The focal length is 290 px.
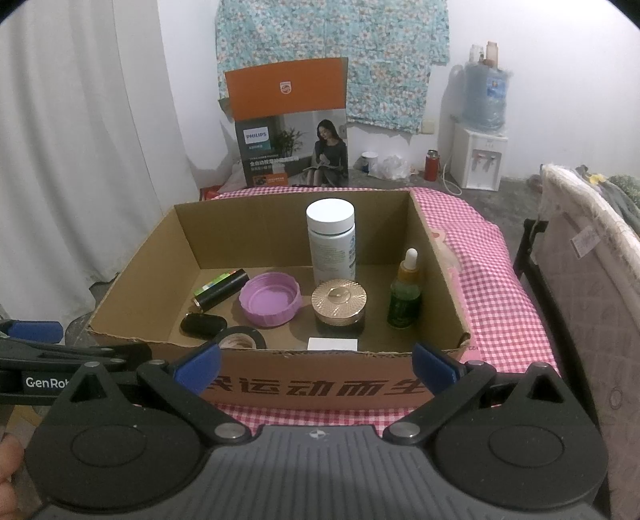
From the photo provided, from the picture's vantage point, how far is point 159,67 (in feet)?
3.096

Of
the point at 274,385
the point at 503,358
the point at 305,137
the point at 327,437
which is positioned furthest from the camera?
the point at 305,137

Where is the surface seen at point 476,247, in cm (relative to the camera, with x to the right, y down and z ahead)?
(24.2, -3.2, 40.5)

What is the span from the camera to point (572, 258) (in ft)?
1.430

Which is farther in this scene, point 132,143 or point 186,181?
point 186,181

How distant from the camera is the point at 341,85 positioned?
82.5cm

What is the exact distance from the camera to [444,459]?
1.71 inches

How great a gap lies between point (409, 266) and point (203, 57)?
5.278 ft

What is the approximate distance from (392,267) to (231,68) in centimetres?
151.2

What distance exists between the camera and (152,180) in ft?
4.124

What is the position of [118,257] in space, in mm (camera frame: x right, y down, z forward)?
(-904, -52, 1142)

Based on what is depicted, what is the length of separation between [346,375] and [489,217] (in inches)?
59.91

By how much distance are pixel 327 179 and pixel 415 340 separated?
826 mm

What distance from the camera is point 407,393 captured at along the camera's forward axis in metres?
0.219

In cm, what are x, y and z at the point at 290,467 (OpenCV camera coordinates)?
(-0.5, 3.6, 4.4)

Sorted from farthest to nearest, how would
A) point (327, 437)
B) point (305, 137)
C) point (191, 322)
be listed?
point (305, 137), point (191, 322), point (327, 437)

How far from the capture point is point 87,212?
943mm

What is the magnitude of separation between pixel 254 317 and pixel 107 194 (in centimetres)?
115.5

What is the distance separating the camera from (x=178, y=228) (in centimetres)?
35.9

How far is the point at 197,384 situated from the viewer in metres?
0.094

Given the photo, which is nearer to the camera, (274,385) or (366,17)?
(274,385)

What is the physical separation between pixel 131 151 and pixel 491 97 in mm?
1821

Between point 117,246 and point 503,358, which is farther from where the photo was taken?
point 117,246
